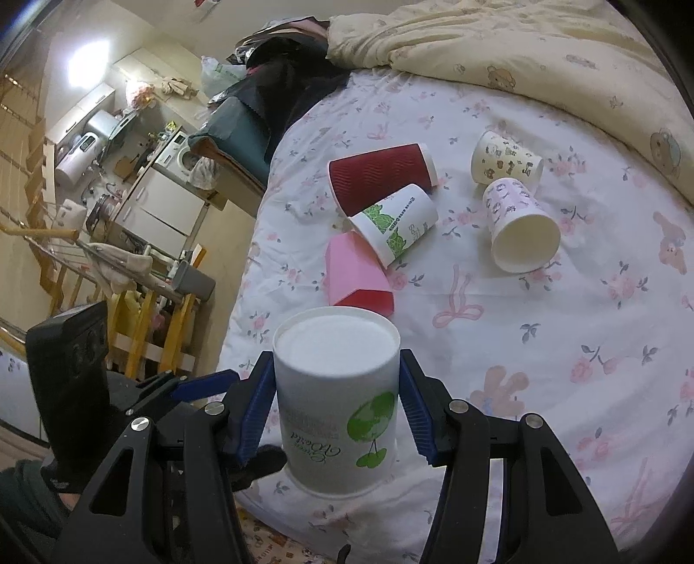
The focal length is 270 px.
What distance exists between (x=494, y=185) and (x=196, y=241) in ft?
8.246

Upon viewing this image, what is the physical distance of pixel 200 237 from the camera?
7.325 ft

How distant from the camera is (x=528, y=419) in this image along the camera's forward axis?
0.061 m

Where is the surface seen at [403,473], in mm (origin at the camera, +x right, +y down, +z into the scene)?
(59, 163, 189)

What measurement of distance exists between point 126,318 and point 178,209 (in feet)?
4.254

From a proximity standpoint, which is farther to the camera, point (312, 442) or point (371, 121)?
point (371, 121)

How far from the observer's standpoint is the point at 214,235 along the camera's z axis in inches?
79.29

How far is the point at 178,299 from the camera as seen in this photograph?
1430 millimetres

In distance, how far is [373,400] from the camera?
0.090 metres

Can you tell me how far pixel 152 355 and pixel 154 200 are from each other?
1538 millimetres

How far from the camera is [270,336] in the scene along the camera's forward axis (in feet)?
1.166

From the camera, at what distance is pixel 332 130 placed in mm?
510

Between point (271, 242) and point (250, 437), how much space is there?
402 mm

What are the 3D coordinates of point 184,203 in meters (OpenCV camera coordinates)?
(-1.522, -0.856, 2.289)

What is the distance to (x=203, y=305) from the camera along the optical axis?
5.241 feet

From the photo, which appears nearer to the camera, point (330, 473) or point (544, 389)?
point (330, 473)

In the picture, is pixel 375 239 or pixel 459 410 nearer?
pixel 459 410

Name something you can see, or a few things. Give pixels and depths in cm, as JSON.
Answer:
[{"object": "floral bedsheet", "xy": [542, 347], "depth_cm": 17.1}]
